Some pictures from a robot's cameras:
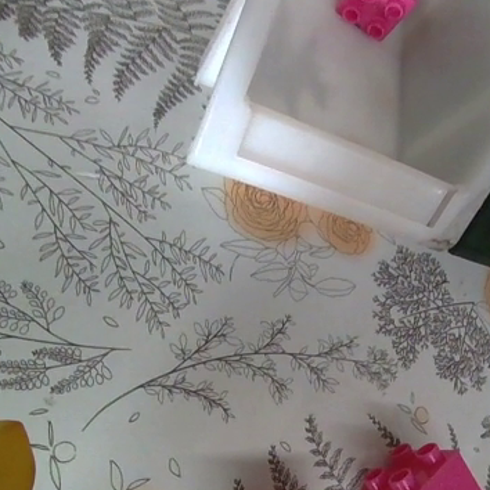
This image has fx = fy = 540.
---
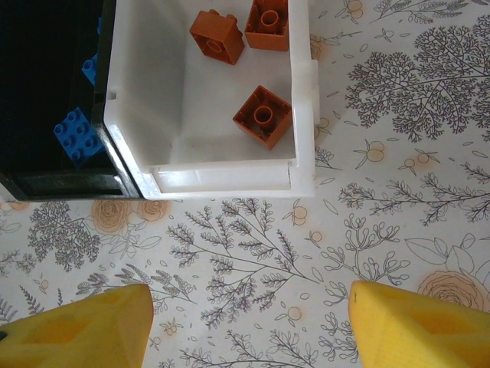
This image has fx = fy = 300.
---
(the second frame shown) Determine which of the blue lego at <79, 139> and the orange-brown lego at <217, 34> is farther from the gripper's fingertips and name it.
the blue lego

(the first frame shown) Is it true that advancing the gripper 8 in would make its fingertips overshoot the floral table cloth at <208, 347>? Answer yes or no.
yes

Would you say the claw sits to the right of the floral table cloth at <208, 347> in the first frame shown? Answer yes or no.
yes

